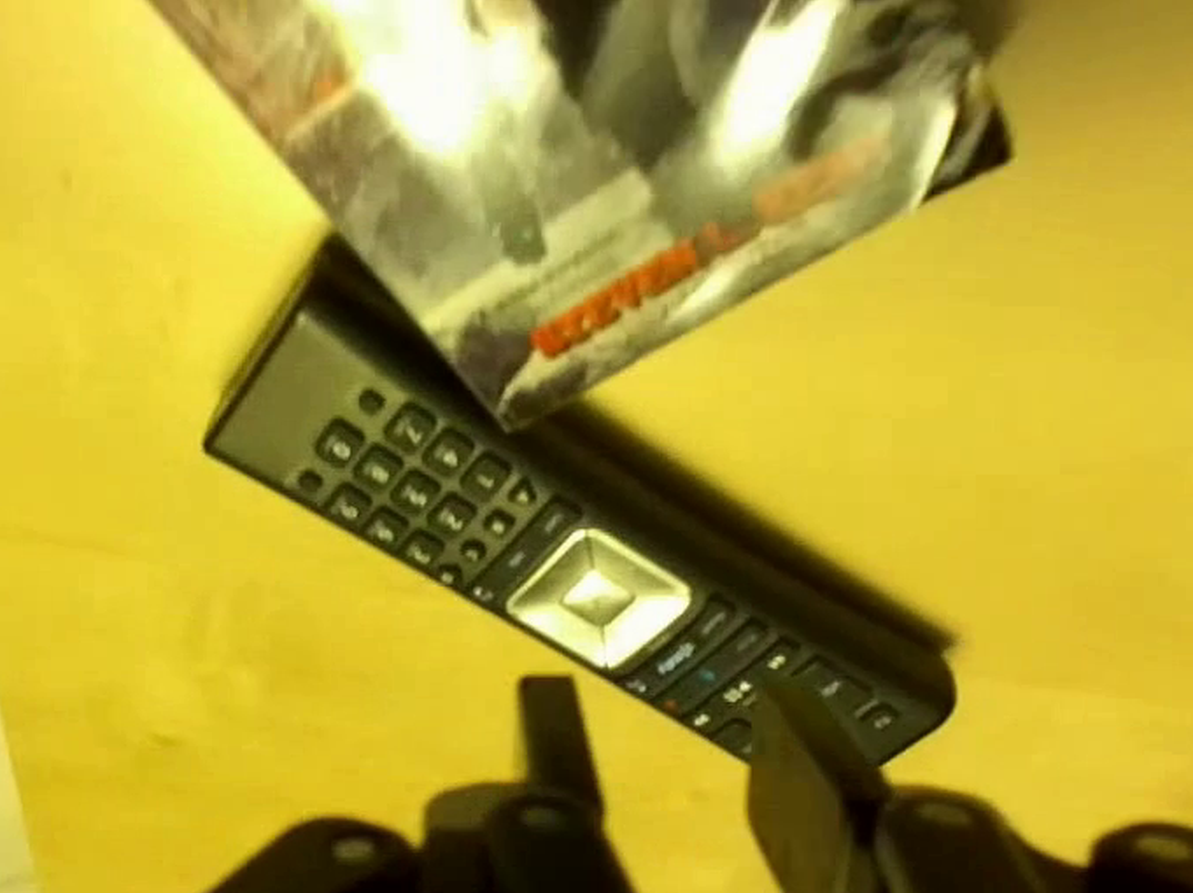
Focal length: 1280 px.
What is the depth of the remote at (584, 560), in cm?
30.6
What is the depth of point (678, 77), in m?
0.215
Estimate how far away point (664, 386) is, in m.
0.292
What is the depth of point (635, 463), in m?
0.307
